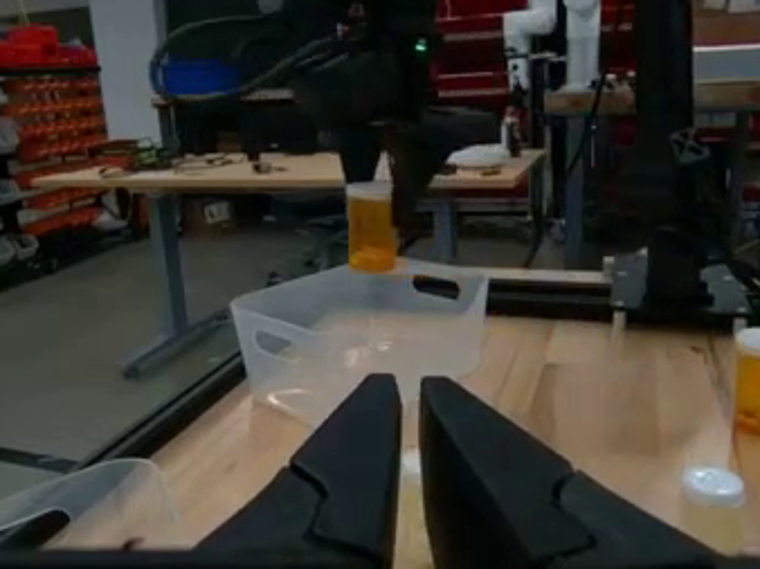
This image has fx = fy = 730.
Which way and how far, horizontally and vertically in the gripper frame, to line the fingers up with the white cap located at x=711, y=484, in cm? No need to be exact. Move the gripper 16 cm right and 15 cm down.
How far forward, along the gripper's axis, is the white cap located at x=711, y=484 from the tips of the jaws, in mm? About 195 mm, forward only.
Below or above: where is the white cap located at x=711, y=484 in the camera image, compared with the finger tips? In the camera image, the white cap located at x=711, y=484 is below the finger tips.
